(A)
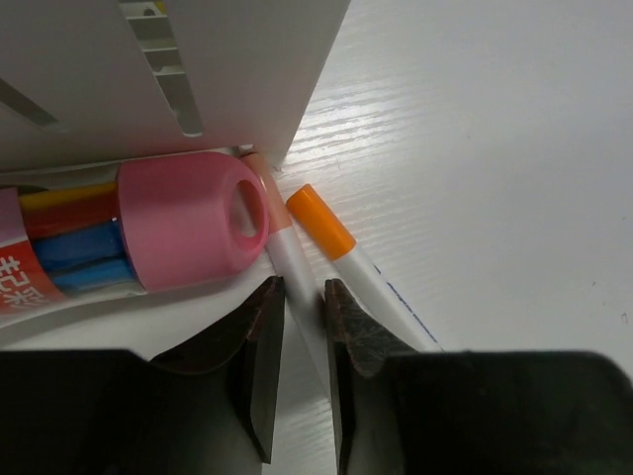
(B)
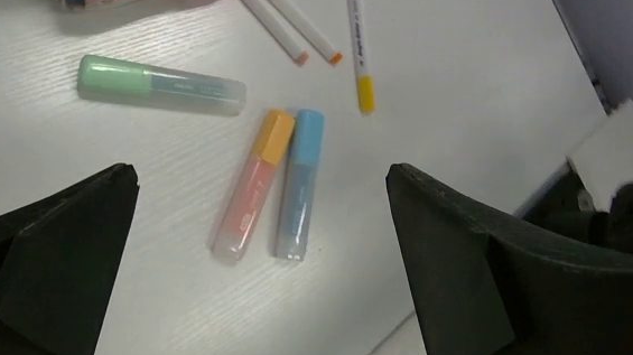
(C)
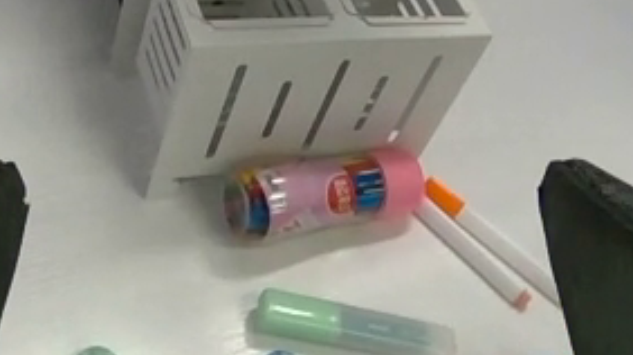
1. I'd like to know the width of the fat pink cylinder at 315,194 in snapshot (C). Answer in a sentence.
The span of the fat pink cylinder at 315,194 in snapshot (C) from edge to edge is 41 millimeters.
